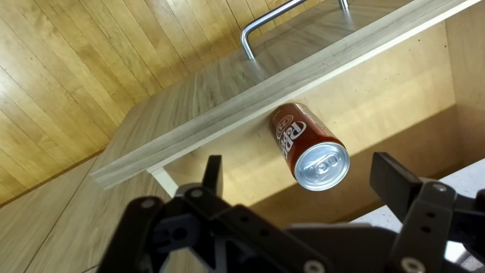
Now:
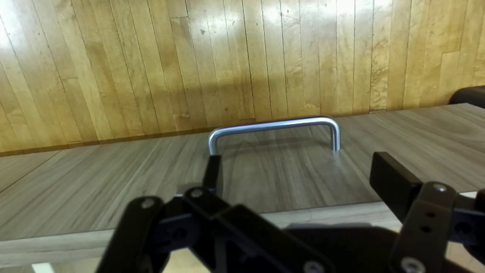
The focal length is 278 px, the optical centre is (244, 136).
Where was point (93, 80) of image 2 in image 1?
[97, 82]
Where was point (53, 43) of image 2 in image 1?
[48, 61]
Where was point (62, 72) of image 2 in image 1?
[68, 86]
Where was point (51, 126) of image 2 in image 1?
[79, 139]
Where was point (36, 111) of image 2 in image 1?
[61, 131]
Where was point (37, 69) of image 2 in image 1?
[44, 92]
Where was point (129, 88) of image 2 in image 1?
[132, 77]
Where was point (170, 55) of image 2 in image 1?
[156, 30]
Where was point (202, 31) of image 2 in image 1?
out of view
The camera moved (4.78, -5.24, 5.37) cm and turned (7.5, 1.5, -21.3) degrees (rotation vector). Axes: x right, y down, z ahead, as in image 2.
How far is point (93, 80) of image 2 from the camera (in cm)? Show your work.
Match in image 1: (97, 82)
Lens distortion: small
Without the rotation = (97, 82) rotated by (-7.5, -1.5, 21.3) degrees = (115, 68)
Parallax in x = 115 - 93 = 22 px
Pixels from centre = 115 - 244 = -129 px
Depth = (focal length × move right - pixels from centre × move ahead) / parallax = (278 × 4.78 - (-129) × 5.37) / 22 = (1328.84 - (-692.73)) / 22 = 2021.57 / 22 = 91.9 cm
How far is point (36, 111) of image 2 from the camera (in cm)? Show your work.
Match in image 1: (61, 131)
Lens distortion: small
Without the rotation = (61, 131) rotated by (-7.5, -1.5, 21.3) degrees = (60, 99)
Parallax in x = 60 - 36 = 24 px
Pixels from centre = 60 - 244 = -184 px
Depth = (focal length × move right - pixels from centre × move ahead) / parallax = (278 × 4.78 - (-184) × 5.37) / 24 = (1328.84 - (-988.08)) / 24 = 2316.92 / 24 = 96.5 cm
